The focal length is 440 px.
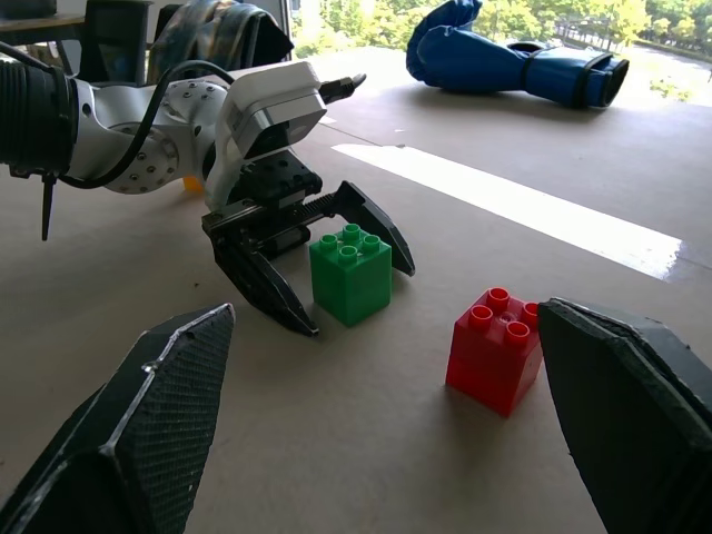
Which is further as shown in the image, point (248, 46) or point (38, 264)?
point (248, 46)

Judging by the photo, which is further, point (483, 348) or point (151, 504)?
point (483, 348)

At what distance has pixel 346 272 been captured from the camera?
0.214 metres

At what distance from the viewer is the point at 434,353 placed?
21.7 cm

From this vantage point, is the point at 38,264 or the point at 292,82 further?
the point at 38,264

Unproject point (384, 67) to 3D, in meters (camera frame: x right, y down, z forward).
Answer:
(0.062, -0.350, 0.768)

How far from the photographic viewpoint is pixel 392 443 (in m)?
0.177

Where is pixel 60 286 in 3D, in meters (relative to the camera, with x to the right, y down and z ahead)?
(-0.177, 0.011, 0.270)

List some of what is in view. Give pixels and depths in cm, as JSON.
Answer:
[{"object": "red cube", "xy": [493, 349], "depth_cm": 17.6}, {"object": "green cube", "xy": [350, 274], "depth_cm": 21.6}]

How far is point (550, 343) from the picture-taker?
0.306ft

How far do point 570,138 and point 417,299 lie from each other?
310 mm

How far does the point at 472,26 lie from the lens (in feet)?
2.020

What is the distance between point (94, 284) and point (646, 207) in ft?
1.266

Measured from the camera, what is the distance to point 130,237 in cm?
31.6

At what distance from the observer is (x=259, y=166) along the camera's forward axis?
0.849 ft

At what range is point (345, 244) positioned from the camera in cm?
23.2

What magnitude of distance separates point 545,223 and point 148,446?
1.005 feet

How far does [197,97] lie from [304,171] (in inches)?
3.79
